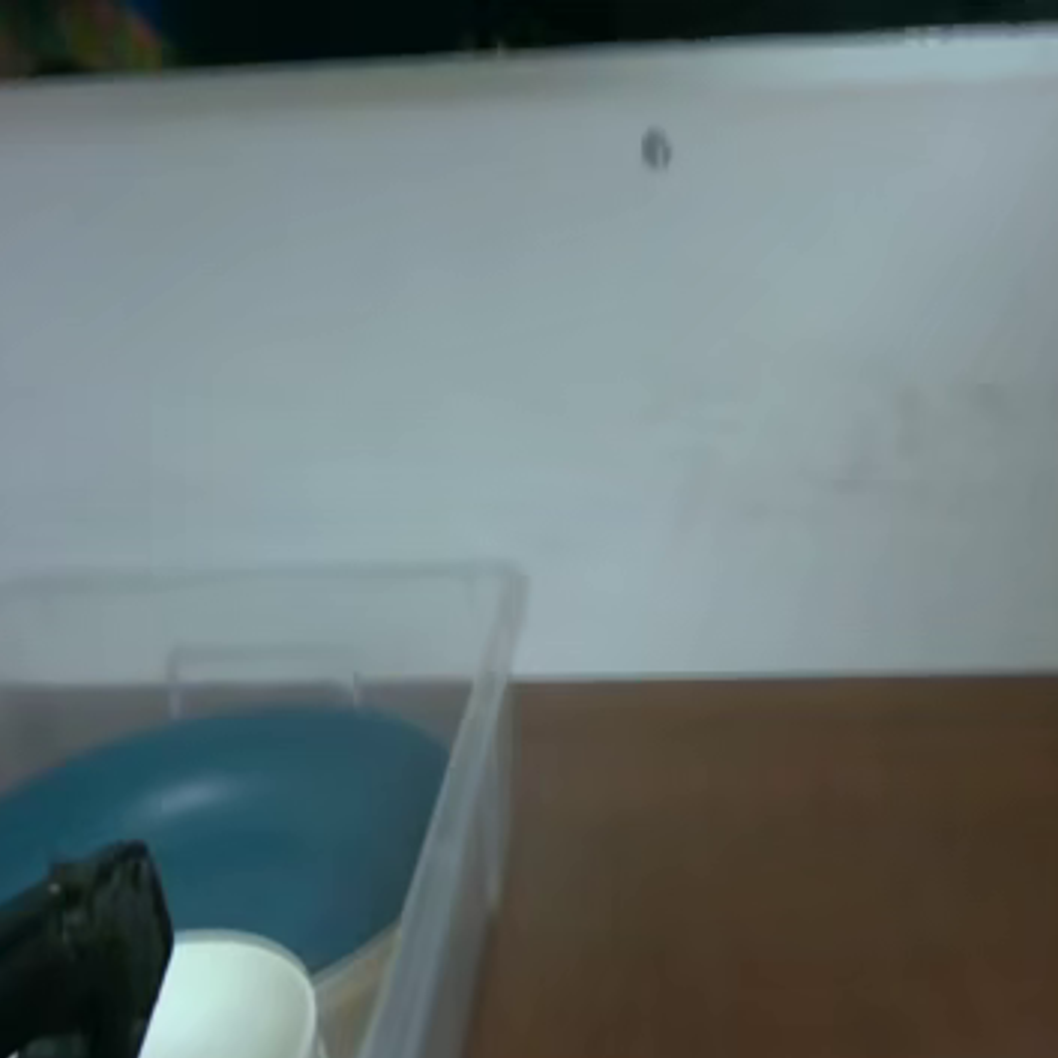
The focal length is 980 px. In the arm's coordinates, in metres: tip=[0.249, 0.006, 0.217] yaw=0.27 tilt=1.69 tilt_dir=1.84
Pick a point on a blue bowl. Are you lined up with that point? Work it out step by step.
Blue bowl: at (271, 798)
Where the gripper would land if lowered vertically: below the picture
Error right in the picture ~ -0.179 m
Error up in the picture ~ 0.315 m
Picture right, in the arm's axes = (cos(yaw), sin(yaw)) = (cos(0.27), sin(0.27)) = (0.964, 0.267)
Picture up, in the arm's axes = (-sin(yaw), cos(yaw)) = (-0.267, 0.964)
Move = error right * picture right + error up * picture up = -0.179 * (0.964, 0.267) + 0.315 * (-0.267, 0.964) = (-0.257, 0.256) m
Goal = tip + move = (0.249, 0.006) + (-0.257, 0.256) = (-0.008, 0.262) m
Distance to move = sqrt((-0.257)**2 + 0.256**2) = 0.363 m
Lined up (within 0.02 m)? 0.363 >= 0.02, so no
